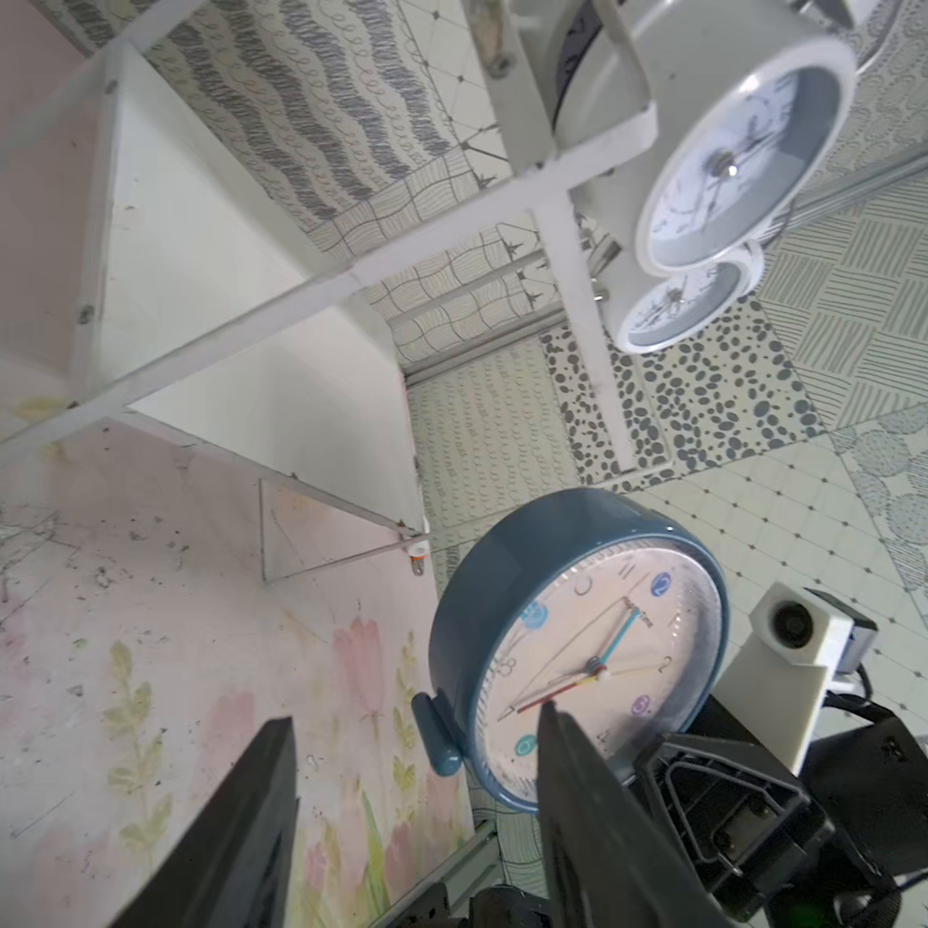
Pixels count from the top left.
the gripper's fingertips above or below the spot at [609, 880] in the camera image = above
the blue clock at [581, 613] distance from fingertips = 12 cm
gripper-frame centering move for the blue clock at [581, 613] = right: 6 cm, down: 5 cm
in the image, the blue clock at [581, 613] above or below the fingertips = above
